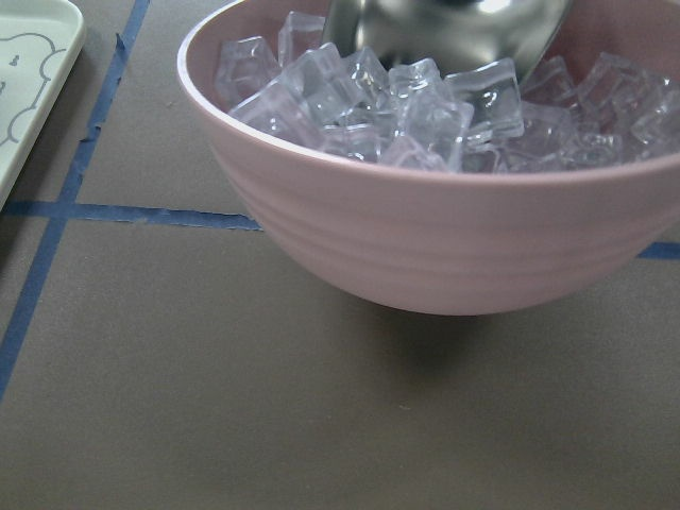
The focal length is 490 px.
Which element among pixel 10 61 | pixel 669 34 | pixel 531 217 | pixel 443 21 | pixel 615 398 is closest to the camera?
pixel 531 217

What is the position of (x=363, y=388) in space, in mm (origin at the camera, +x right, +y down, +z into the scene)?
(11, 59, 225)

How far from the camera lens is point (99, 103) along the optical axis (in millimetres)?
302

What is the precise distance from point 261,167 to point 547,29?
102mm

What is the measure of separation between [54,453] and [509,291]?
19.9cm

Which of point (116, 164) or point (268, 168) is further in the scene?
point (116, 164)

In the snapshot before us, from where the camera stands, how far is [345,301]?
24.5 cm

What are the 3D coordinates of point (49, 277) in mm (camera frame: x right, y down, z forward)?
(-147, 10, 249)

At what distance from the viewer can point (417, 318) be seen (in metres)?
0.24

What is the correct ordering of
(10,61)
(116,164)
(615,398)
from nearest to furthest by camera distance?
(615,398), (116,164), (10,61)

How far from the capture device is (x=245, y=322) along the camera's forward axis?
9.42 inches

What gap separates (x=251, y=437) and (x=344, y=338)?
61mm

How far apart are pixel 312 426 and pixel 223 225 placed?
0.374 ft

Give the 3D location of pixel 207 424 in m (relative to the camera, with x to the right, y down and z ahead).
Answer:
(-0.059, 0.073, 0.218)

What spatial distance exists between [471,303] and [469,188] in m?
0.05

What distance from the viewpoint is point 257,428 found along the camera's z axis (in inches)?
8.55

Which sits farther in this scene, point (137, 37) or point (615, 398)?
point (137, 37)

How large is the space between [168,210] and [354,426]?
5.87 inches

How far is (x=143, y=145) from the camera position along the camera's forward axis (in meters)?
0.29

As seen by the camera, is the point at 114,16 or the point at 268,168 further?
the point at 114,16

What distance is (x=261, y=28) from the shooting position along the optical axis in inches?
7.88

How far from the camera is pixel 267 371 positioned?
0.23 metres

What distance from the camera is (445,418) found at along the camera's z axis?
0.22 metres
